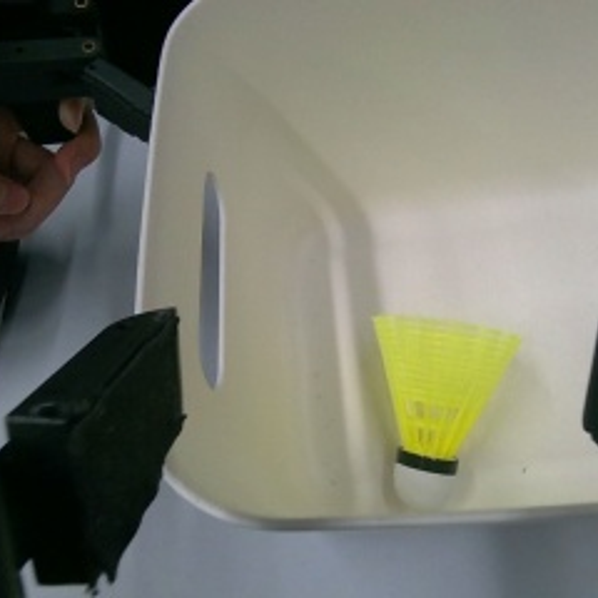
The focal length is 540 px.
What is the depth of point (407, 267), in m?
0.29
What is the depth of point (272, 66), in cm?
22.0
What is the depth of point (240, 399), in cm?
19.4
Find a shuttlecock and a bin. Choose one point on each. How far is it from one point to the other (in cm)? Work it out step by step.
Shuttlecock: pixel (442, 387), depth: about 23.9 cm
Bin: pixel (499, 75), depth: about 24.3 cm
Gap in the image plane: about 14.2 cm
Depth gap = 24.3 - 23.9 = 0.4 cm
Distance = sqrt(gap in the image plane^2 + depth gap^2) = sqrt(14.2^2 + 0.4^2) = 14.2 cm
